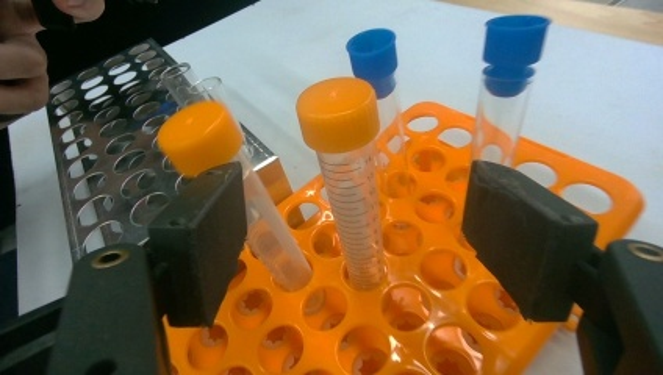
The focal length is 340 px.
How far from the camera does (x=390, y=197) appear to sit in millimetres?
168

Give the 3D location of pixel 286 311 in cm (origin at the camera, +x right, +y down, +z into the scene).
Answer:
(-1.8, 5.1, 13.9)

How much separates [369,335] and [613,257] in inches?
3.46

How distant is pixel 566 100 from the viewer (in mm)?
256

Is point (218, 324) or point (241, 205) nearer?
point (241, 205)

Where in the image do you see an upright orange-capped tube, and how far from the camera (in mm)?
(349, 180), 97 mm

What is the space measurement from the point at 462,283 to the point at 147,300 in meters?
0.113

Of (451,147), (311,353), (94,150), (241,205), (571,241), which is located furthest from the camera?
(94,150)

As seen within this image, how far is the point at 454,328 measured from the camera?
0.122 metres

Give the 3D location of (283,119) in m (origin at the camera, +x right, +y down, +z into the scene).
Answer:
(-0.043, -0.062, 0.310)

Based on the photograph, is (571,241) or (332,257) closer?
(571,241)

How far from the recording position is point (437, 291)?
131 mm

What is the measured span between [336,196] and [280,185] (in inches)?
3.11

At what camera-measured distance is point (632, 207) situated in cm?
13.8

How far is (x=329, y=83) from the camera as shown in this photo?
0.090 meters

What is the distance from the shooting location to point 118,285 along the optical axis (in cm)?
5.8

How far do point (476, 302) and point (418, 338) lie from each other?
0.027 meters

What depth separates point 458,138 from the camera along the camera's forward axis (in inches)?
7.70

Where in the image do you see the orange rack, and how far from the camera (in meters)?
(594, 196), 0.162 meters
